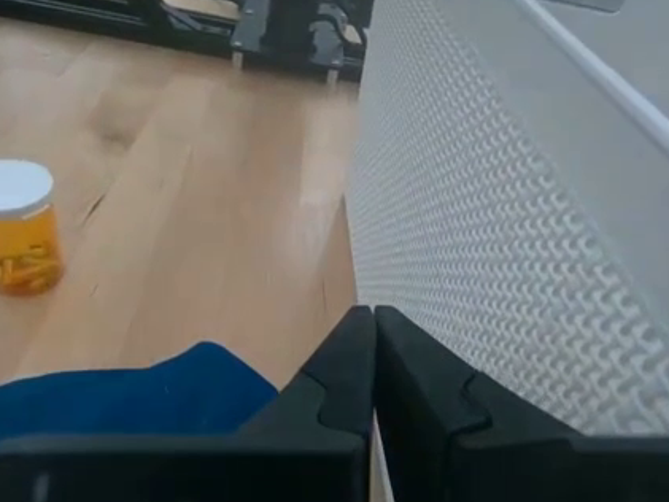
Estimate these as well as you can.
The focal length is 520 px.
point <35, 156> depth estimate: 39 cm
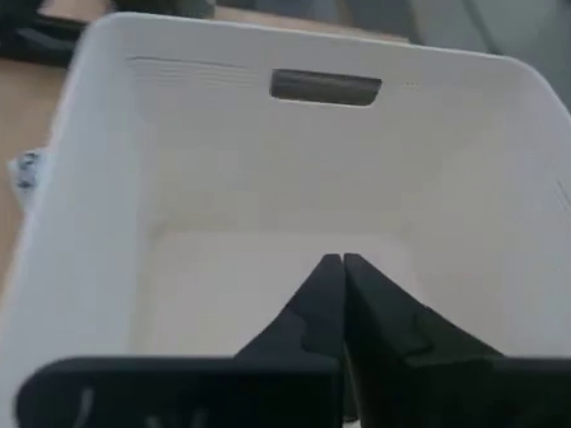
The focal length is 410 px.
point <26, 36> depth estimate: 49 cm
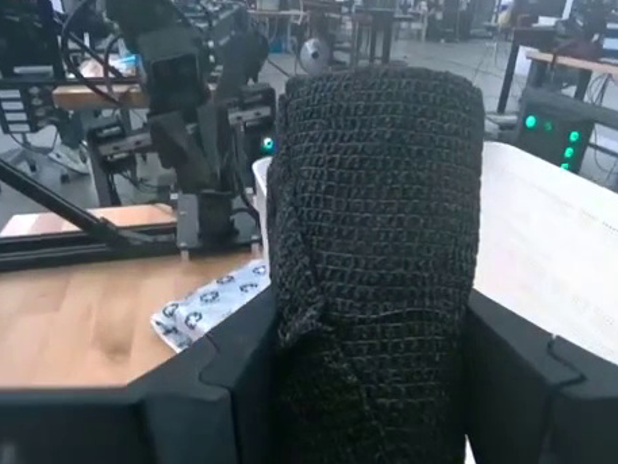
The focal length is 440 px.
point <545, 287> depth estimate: 46 cm
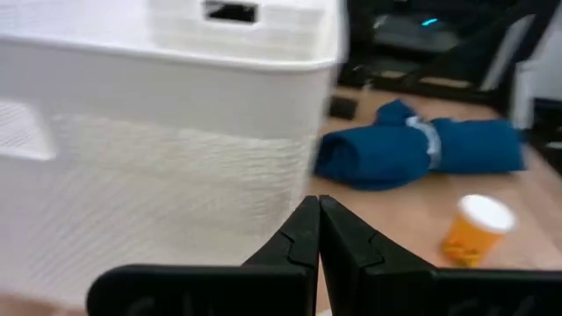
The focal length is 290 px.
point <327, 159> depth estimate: 40 cm
